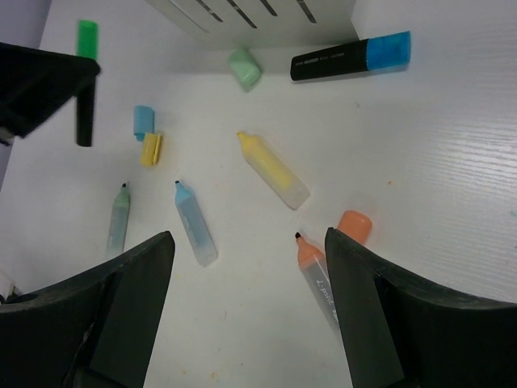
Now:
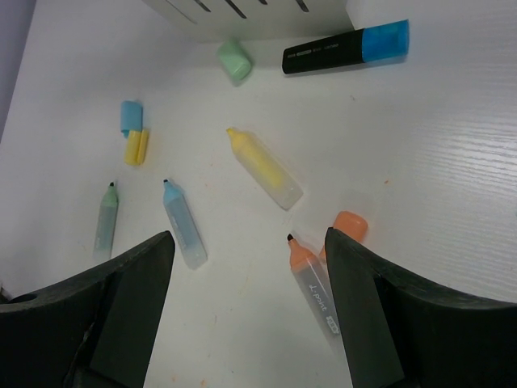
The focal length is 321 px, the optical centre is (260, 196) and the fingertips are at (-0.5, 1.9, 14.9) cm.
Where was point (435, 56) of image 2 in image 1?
[435, 65]
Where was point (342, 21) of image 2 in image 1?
[348, 31]
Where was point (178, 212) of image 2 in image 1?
[189, 212]
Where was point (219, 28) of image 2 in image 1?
[230, 37]
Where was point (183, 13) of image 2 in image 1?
[196, 22]
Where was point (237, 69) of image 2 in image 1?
[247, 76]
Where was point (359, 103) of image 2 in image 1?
[363, 109]
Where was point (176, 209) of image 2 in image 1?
[187, 209]
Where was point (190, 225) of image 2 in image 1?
[201, 224]
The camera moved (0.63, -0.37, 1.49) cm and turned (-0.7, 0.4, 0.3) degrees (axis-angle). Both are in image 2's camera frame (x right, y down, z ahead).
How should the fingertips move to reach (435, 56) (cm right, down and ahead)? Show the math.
In image 1: (435, 65)
Lens distortion: small
Without the rotation = (435, 65) rotated by (0.7, -0.4, -0.3) degrees = (432, 60)
Disparity in y = 60 - 56 = 4 px, too small to triangulate
Estimated depth: about 23.3 cm
Right of the camera: about 12.9 cm
Down from the camera: about -10.3 cm
Offset = (right, down, depth) - fingertips = (12.9, -10.3, 23.3) - (-0.5, 1.9, 14.9) = (13.4, -12.2, 8.4) cm
Would the fingertips close on that exact spot? no
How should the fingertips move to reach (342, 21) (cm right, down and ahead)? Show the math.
In image 1: (348, 31)
Lens distortion: small
Without the rotation = (348, 31) rotated by (0.7, -0.4, -0.3) degrees = (345, 26)
Disparity in y = 26 - 21 = 5 px, too small to triangulate
Estimated depth: about 25.4 cm
Right of the camera: about 6.6 cm
Down from the camera: about -14.0 cm
Offset = (right, down, depth) - fingertips = (6.6, -14.0, 25.4) - (-0.5, 1.9, 14.9) = (7.1, -15.9, 10.5) cm
Would the fingertips close on that exact spot? no
